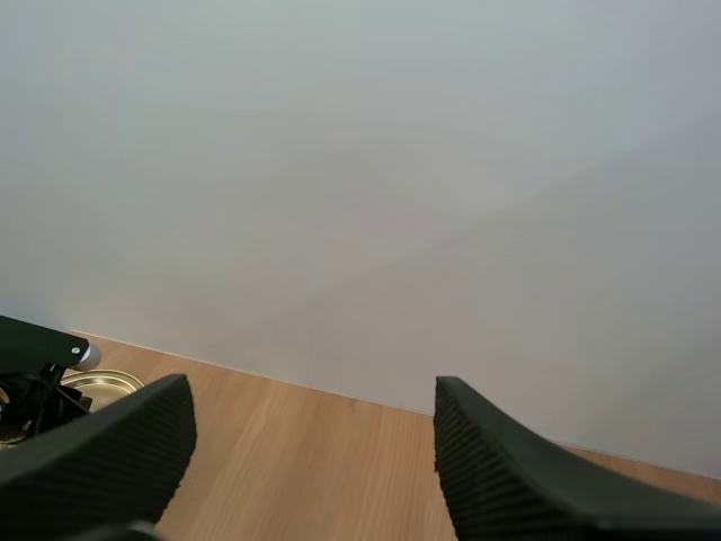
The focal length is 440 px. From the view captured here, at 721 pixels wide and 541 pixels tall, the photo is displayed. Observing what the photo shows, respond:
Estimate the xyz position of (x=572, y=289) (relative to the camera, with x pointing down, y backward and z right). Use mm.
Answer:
(16, -502, 242)

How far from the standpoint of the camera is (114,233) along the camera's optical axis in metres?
0.617

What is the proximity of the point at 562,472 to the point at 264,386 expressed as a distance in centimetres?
67.4

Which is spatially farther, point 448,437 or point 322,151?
point 322,151

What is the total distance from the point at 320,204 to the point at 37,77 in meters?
0.364

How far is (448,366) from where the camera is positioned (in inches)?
24.03

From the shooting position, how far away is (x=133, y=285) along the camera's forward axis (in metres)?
0.667

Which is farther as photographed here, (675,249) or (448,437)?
(675,249)

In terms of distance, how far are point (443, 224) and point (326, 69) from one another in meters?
0.206

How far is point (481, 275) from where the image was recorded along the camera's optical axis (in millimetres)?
521

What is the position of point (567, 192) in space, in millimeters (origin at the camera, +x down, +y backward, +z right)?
(-85, -446, 209)

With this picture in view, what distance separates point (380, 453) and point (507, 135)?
44.1 cm

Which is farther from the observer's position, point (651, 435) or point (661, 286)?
point (651, 435)

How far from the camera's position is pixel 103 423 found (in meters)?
0.081

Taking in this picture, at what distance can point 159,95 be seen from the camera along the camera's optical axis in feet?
1.598

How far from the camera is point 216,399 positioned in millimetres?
666

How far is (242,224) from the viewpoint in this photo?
1.830ft
